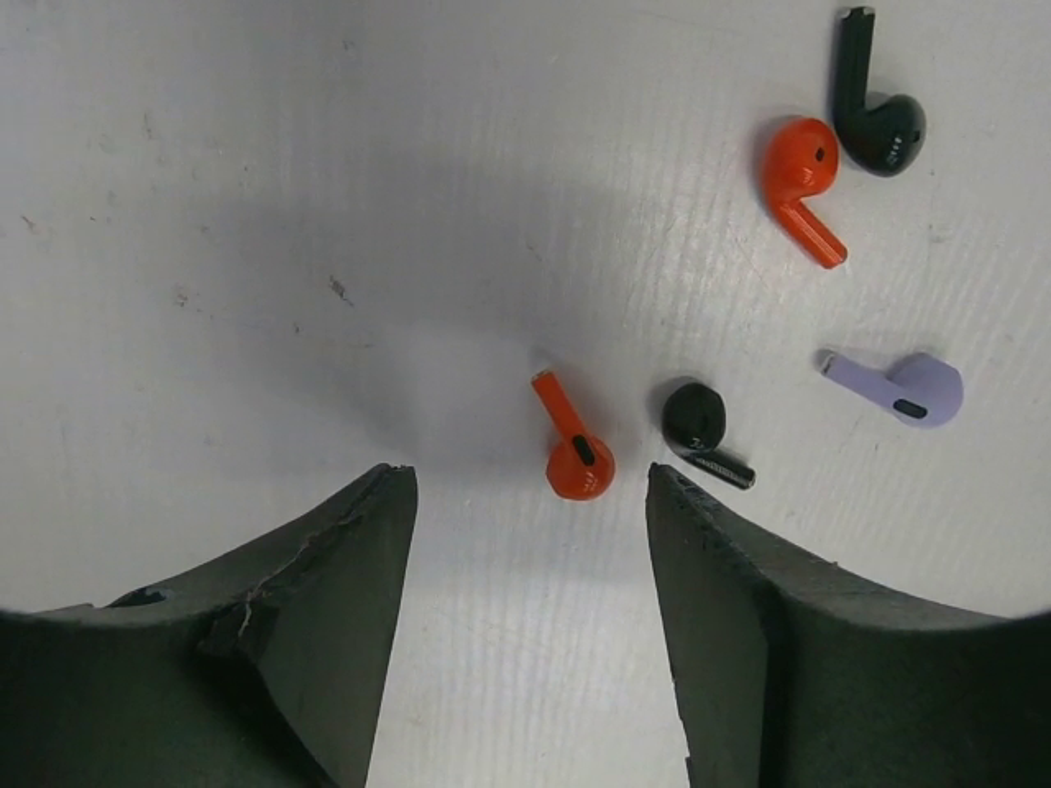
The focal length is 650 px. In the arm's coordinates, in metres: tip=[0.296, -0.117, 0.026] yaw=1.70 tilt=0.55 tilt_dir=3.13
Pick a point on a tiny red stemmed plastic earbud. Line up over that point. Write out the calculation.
Tiny red stemmed plastic earbud: at (800, 163)
Where the gripper would land: (523, 458)
Gap right in the image: about 0.055 m
Gap up in the image: about 0.068 m
Image right, in the arm's axes = (cos(yaw), sin(yaw)) = (cos(1.70), sin(1.70)) = (-0.129, 0.992)
Image up, in the arm's axes = (-sin(yaw), cos(yaw)) = (-0.992, -0.129)
Move = gap right * image right + gap up * image up = 0.055 * (-0.129, 0.992) + 0.068 * (-0.992, -0.129) = (-0.075, 0.046) m
New position = tip + move = (0.296, -0.117) + (-0.075, 0.046) = (0.221, -0.071) m
Length of the move = sqrt((-0.075)^2 + 0.046^2) = 0.088 m
Already lined up (within 0.02 m)? 0.088 >= 0.02, so no
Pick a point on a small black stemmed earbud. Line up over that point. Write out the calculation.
Small black stemmed earbud: at (695, 411)
Where the gripper would land: (523, 458)
Gap right in the image: about 0.039 m
Gap up in the image: about 0.015 m
Image right, in the arm's axes = (cos(yaw), sin(yaw)) = (cos(1.70), sin(1.70)) = (-0.129, 0.992)
Image up, in the arm's axes = (-sin(yaw), cos(yaw)) = (-0.992, -0.129)
Move = gap right * image right + gap up * image up = 0.039 * (-0.129, 0.992) + 0.015 * (-0.992, -0.129) = (-0.020, 0.037) m
New position = tip + move = (0.296, -0.117) + (-0.020, 0.037) = (0.276, -0.080) m
Length of the move = sqrt((-0.020)^2 + 0.037^2) = 0.042 m
Already lined up (within 0.02 m)? 0.042 >= 0.02, so no
